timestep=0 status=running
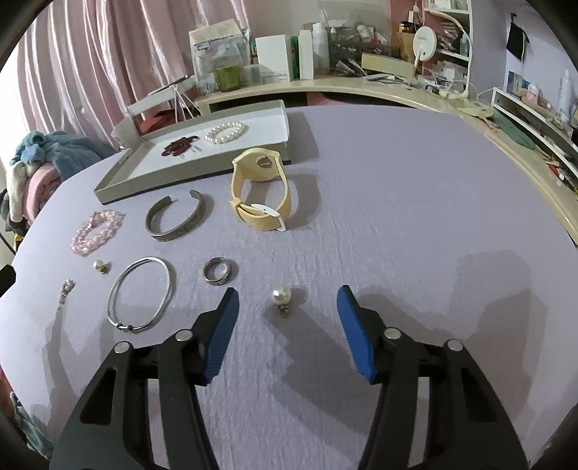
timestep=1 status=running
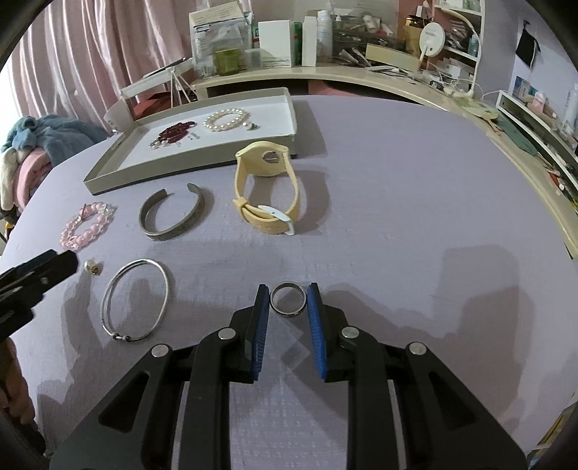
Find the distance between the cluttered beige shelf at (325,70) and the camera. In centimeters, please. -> about 57.8 centimetres
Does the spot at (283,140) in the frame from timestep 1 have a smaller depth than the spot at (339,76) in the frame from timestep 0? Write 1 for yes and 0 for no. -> 1
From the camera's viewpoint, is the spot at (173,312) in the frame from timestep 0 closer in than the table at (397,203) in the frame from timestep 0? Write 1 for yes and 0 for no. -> 1
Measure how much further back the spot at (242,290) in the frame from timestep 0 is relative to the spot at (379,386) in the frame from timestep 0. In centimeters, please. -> about 5.1 centimetres
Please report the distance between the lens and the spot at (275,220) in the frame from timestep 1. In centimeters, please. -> about 15.1 centimetres
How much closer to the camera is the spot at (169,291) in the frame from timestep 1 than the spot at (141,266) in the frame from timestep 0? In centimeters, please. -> 2.8 centimetres
